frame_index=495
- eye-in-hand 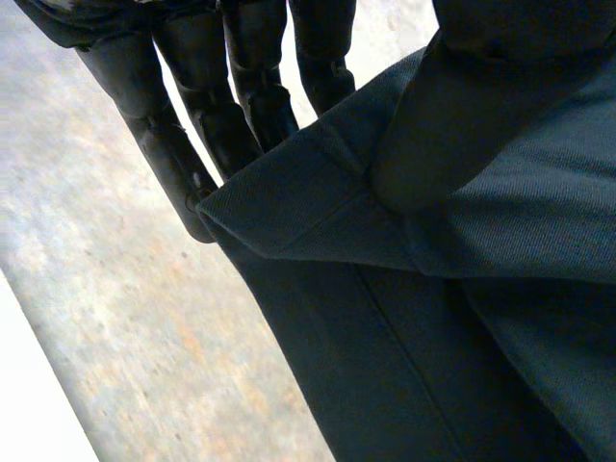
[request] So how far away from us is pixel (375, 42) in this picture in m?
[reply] 0.924 metres
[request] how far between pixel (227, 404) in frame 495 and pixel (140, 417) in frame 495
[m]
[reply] 0.156 metres
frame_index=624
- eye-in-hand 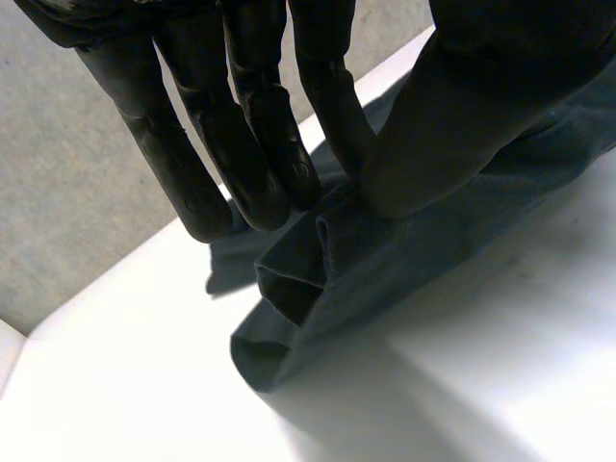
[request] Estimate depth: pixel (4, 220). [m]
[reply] 0.676 metres
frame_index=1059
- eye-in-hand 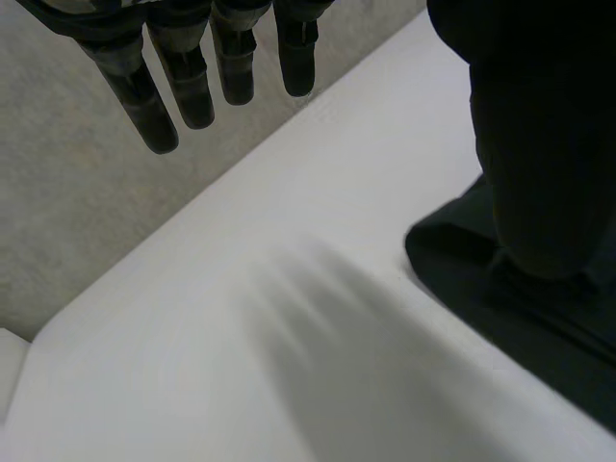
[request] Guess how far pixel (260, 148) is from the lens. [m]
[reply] 0.627 metres
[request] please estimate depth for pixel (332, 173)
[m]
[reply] 0.440 metres
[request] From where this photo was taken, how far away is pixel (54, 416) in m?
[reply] 0.393 metres
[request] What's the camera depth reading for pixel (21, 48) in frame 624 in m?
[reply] 0.609 metres
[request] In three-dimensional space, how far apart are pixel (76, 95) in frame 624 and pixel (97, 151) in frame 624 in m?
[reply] 0.101 metres
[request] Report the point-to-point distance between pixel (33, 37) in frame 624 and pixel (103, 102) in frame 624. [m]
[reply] 0.132 metres
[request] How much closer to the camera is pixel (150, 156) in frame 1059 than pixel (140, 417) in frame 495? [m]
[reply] 0.087 metres
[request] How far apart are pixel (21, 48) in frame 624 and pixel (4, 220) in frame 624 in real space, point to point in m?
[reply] 0.297 metres
